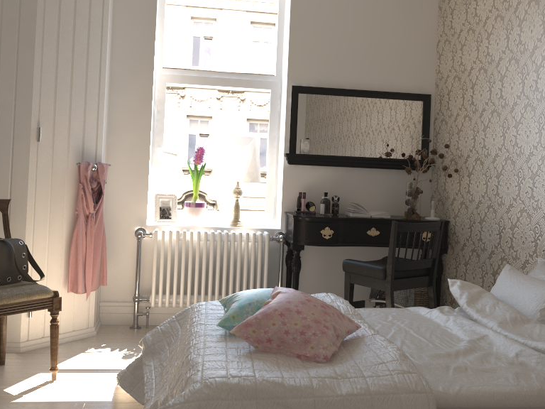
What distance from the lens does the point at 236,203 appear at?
14.9ft

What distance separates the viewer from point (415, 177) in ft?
15.3

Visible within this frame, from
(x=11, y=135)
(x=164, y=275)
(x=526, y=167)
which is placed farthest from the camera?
(x=164, y=275)

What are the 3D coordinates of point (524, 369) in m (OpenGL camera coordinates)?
(0.84, -0.55, -2.12)

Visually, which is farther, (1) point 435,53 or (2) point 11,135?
(1) point 435,53

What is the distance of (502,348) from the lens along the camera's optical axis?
2319 millimetres

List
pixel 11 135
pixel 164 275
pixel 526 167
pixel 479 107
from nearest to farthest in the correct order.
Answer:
pixel 526 167 < pixel 11 135 < pixel 479 107 < pixel 164 275

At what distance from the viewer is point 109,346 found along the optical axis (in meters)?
3.89

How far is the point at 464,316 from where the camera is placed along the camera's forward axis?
293cm

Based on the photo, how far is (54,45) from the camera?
12.2 feet

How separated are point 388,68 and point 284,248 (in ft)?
5.02

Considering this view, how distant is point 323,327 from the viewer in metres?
2.12

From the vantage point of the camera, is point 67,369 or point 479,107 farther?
point 479,107

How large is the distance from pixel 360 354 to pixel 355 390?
0.28 meters

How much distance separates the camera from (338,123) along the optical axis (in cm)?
455

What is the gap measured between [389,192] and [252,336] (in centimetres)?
272

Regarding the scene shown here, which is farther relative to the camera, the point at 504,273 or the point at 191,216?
the point at 191,216

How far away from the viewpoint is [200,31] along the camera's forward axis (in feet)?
15.3

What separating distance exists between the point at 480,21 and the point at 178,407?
126 inches

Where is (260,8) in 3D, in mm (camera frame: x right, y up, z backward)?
(-95, 1501, -4703)

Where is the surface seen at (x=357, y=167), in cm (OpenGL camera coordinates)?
(62, 27, -459)

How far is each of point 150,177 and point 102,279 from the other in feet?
2.91

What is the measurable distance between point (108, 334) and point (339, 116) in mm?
2193
